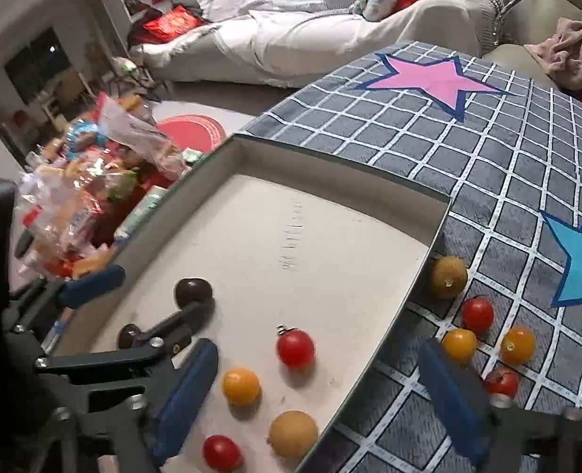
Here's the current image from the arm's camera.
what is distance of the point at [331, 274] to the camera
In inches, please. 7.5 in
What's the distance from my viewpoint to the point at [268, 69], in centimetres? 123.0 cm
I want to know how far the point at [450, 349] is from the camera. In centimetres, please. 13.2 cm
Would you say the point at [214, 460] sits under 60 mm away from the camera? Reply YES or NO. NO
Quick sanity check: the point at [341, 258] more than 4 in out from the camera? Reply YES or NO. YES
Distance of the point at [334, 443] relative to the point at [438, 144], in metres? 0.270 m
